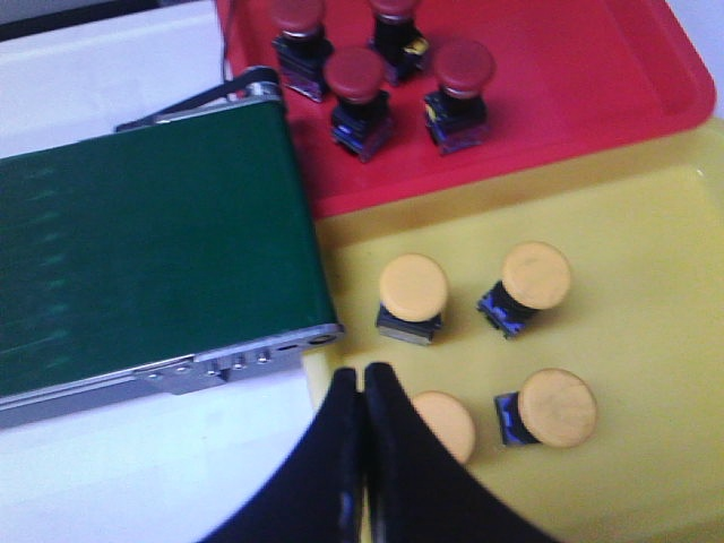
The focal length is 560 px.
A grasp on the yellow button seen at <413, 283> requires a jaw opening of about 1.4 inches.
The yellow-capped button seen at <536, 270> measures 1.4 inches across.
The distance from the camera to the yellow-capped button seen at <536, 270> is 11.9 inches.
